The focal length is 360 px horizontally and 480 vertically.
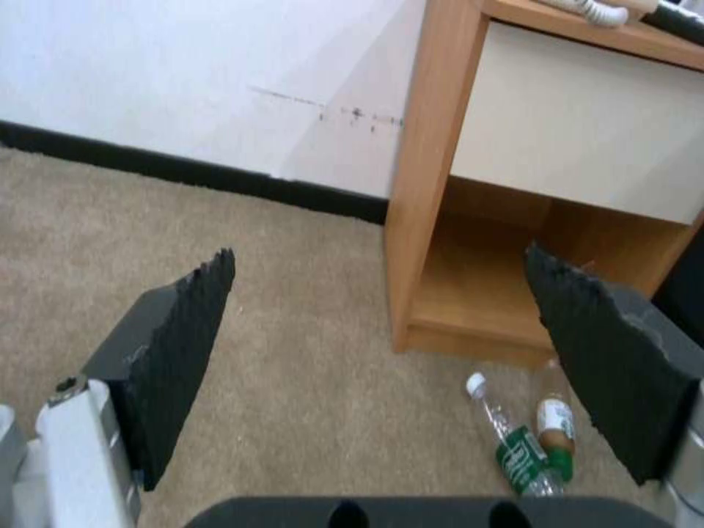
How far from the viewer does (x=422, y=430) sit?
0.571m

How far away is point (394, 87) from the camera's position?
0.748 metres

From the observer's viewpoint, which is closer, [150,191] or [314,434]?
[314,434]

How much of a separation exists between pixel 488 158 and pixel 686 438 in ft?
1.420

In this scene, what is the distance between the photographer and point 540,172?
0.475m

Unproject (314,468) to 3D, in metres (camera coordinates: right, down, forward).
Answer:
(-0.055, 0.218, 0.504)

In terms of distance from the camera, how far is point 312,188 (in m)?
0.858

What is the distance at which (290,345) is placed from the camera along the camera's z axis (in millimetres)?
627

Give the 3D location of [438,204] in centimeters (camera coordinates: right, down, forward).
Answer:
(12.1, -6.2, 50.4)

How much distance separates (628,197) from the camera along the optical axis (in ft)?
1.610

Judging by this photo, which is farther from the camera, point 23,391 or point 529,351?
point 529,351

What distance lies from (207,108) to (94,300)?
370 millimetres

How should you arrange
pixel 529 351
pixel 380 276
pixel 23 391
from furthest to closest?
1. pixel 380 276
2. pixel 529 351
3. pixel 23 391

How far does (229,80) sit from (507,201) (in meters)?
0.653

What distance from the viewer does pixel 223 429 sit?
1.684ft

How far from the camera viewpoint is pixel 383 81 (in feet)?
2.441

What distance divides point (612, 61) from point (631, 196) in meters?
0.164

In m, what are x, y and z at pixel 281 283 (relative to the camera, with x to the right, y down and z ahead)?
(-0.141, 0.030, 0.715)

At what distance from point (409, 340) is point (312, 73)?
17.72 inches

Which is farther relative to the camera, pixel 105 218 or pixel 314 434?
pixel 105 218

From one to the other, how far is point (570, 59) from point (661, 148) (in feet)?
0.551

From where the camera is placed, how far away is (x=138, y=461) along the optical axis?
0.226 feet

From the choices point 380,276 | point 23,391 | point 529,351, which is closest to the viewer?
point 23,391
